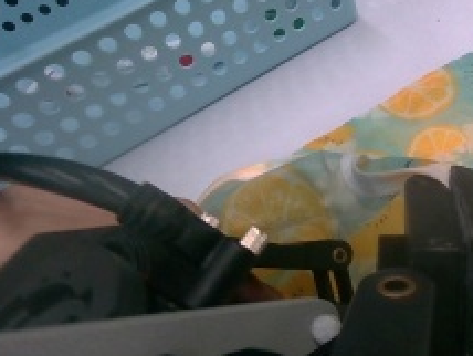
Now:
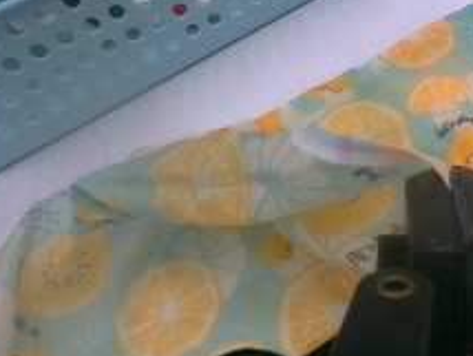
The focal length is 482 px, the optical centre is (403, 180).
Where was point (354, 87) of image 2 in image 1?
[356, 138]
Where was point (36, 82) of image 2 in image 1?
[46, 135]
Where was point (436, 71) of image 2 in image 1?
[436, 122]
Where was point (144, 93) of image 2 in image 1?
[151, 140]
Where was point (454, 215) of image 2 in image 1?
on the gripper
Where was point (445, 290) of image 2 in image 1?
on the gripper
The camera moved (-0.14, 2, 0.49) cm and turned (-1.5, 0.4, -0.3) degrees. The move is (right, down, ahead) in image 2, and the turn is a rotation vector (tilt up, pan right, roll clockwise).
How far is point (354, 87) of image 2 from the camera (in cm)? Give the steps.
Same point in image 1: (356, 138)
Lens distortion: small
Without the rotation = (356, 138) rotated by (1.5, -0.4, 0.3) degrees = (353, 125)
Parallax in y = 125 - 87 = 38 px
Pixels from centre = 125 - 180 = -55 px
Depth = (focal length × move down - pixels from centre × move ahead) / parallax = (482 × 2 - (-55) × 0.49) / 38 = (964 - (-26.95)) / 38 = 990.95 / 38 = 26.1 cm
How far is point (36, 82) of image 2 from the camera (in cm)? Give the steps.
Same point in image 1: (46, 135)
Lens distortion: too large to triangulate
Estimated depth ≈ 26.2 cm
